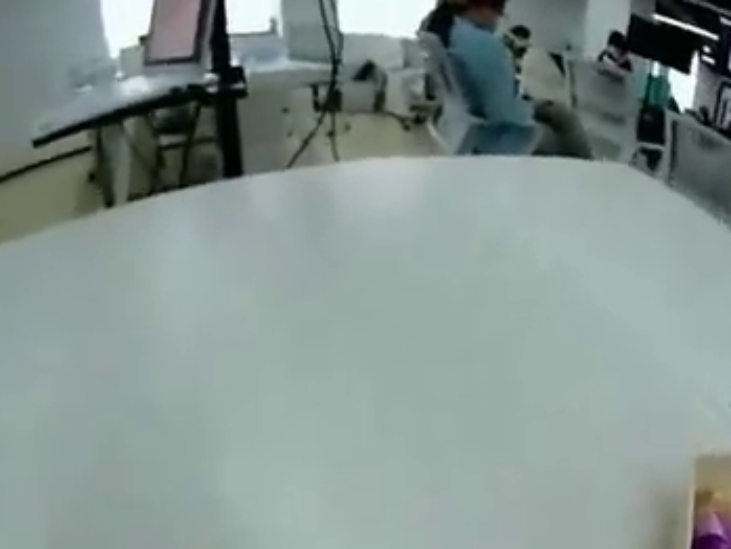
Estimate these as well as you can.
Query: Compare point <7, 162> with point <206, 455>: which one is closer to the camera?
1) point <206, 455> 2) point <7, 162>
Result: 1
Query: between point <631, 288> and point <51, 74> which is further from camera
1) point <51, 74> 2) point <631, 288>
Result: 1
Query: Is point <390, 166> nearer than 9.9 inches to the camera or not?
1) No 2) Yes
Result: 1
